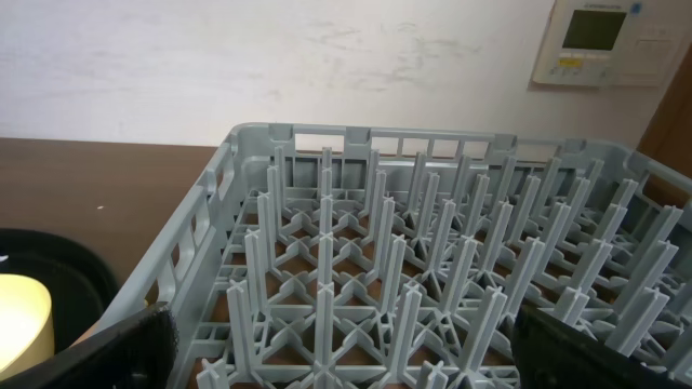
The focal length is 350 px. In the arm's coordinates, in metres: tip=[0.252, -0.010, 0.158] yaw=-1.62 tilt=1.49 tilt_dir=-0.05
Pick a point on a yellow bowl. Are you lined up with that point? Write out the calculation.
Yellow bowl: at (27, 346)
Going straight down, the gripper lands: below the picture
Offset right in the picture ≈ -0.186 m
Offset up in the picture ≈ 0.072 m
Picture right, in the arm's axes = (cos(yaw), sin(yaw)) = (cos(-1.62), sin(-1.62)) = (-0.049, -0.999)
Picture up, in the arm's axes = (-sin(yaw), cos(yaw)) = (0.999, -0.049)
Move = offset right · picture right + offset up · picture up = -0.186 · (-0.049, -0.999) + 0.072 · (0.999, -0.049) = (0.081, 0.182) m
New position = tip + move = (0.252, -0.010) + (0.081, 0.182) = (0.333, 0.172) m
Distance to move = √(0.081² + 0.182²) = 0.199 m
Lined up (within 0.02 m)? 0.199 ≥ 0.02, so no
